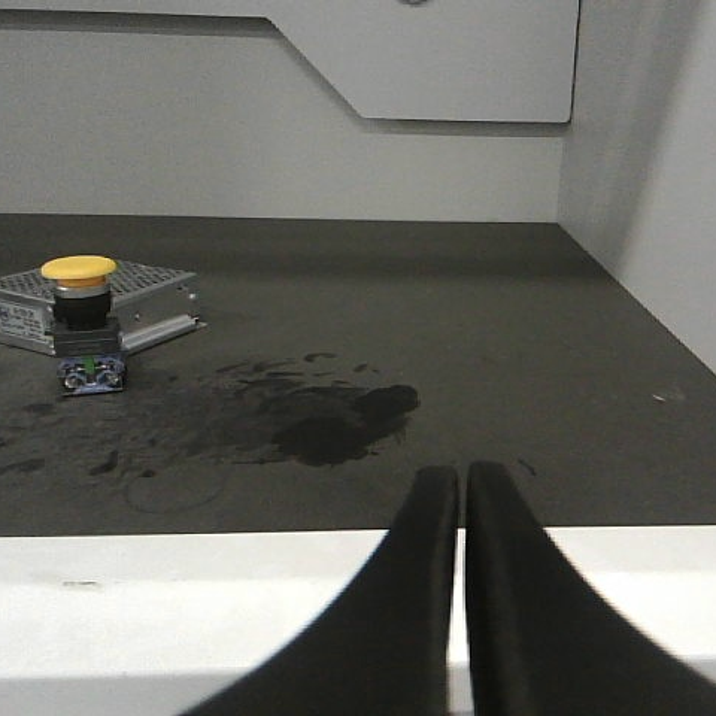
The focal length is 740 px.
How far does the hand need to go straight ahead to be even with the yellow button at 79,293? Answer in centimetres. -> 29.8
Relative to the TCP, is the yellow button at 79,293 off to the right? Reply YES or NO. -> NO
